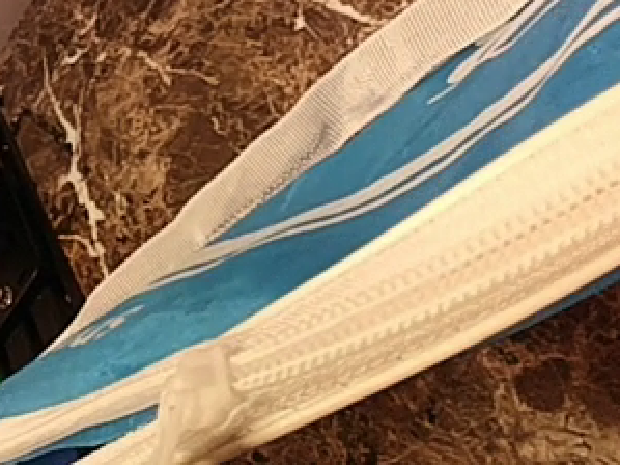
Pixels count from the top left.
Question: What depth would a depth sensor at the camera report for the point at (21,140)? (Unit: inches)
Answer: 17.8 inches

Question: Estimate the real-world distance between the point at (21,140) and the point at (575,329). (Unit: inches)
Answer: 15.1 inches

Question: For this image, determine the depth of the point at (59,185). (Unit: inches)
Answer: 15.8 inches

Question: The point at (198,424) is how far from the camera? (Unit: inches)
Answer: 3.6 inches

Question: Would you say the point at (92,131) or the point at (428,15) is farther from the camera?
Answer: the point at (92,131)

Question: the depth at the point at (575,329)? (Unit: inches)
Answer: 7.8 inches

